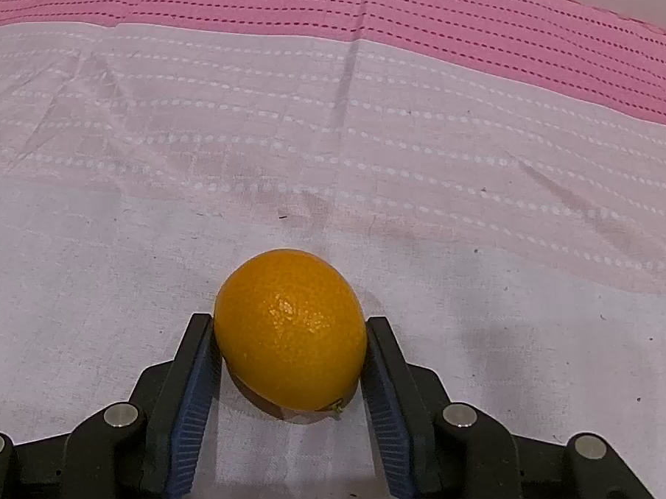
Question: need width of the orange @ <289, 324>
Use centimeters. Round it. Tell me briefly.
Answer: The real-world width of the orange @ <289, 324> is close to 4 cm.

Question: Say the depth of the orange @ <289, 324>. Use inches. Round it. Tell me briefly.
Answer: From where the picture was taken, the orange @ <289, 324> is about 4 in away.

